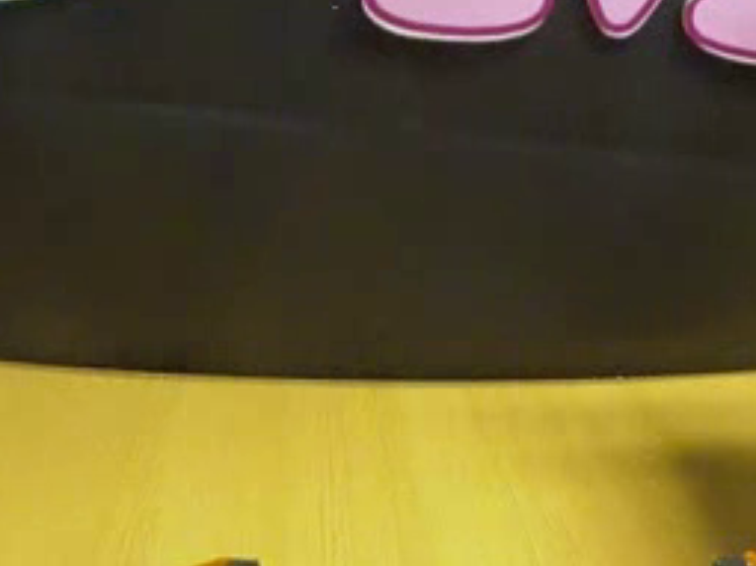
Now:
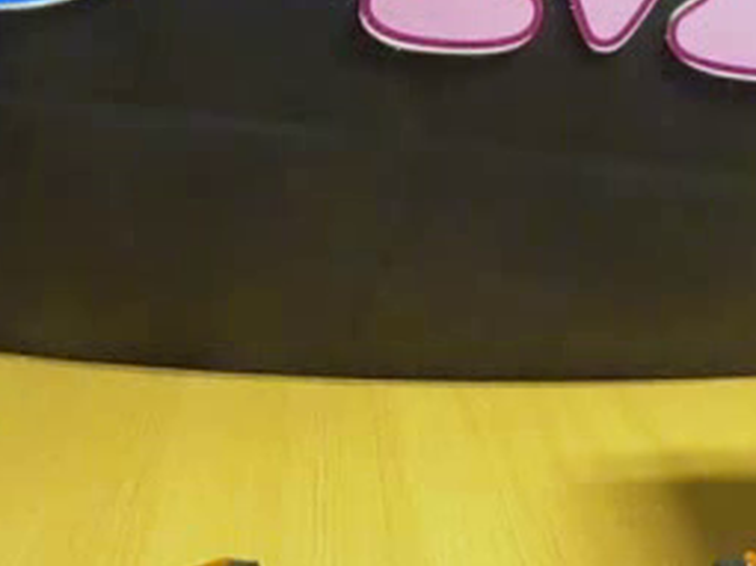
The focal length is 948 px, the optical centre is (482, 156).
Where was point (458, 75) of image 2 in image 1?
[465, 64]
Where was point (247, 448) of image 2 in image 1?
[246, 452]
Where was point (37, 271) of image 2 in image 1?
[26, 274]
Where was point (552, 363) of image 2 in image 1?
[564, 361]
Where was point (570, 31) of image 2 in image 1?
[583, 16]
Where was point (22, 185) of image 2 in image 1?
[8, 185]
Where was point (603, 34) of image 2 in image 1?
[617, 18]
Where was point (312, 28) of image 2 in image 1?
[311, 16]
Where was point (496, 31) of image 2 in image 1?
[505, 16]
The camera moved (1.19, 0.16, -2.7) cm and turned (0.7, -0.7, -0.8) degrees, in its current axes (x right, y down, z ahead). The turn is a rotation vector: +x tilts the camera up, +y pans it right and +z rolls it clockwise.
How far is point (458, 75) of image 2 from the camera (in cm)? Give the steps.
Same point in image 1: (465, 64)
Lens distortion: too large to triangulate
Estimated depth ≈ 59.1 cm
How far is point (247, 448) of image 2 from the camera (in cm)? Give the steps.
Same point in image 1: (246, 452)
Lens distortion: too large to triangulate
Estimated depth ≈ 61.9 cm
